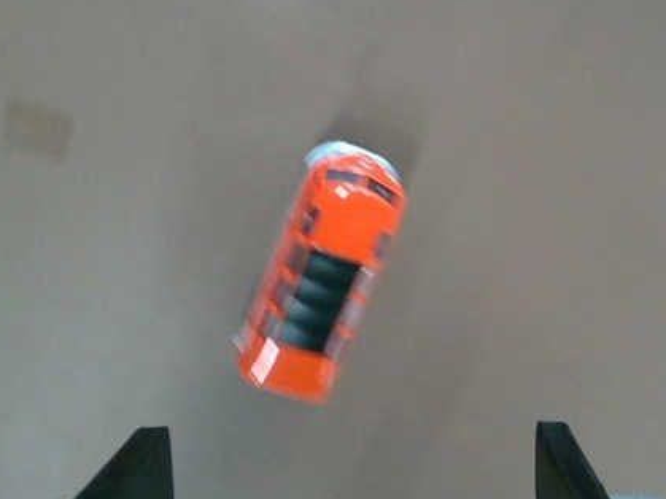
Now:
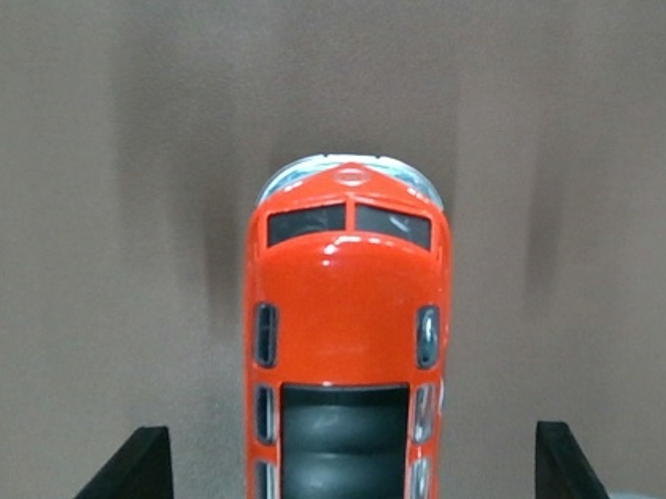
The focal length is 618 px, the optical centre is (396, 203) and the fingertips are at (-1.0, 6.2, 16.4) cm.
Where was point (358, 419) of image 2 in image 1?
[337, 269]
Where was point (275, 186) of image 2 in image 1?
[327, 154]
